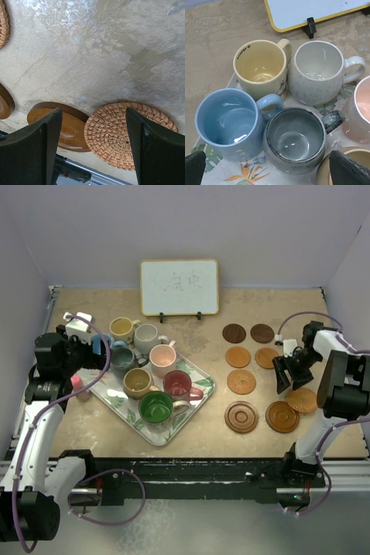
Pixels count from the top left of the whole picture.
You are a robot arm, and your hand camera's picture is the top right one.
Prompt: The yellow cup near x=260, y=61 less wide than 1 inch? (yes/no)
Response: no

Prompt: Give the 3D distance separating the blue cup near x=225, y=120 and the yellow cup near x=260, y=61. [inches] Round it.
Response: 5 inches

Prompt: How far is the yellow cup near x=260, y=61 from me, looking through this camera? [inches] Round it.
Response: 14 inches

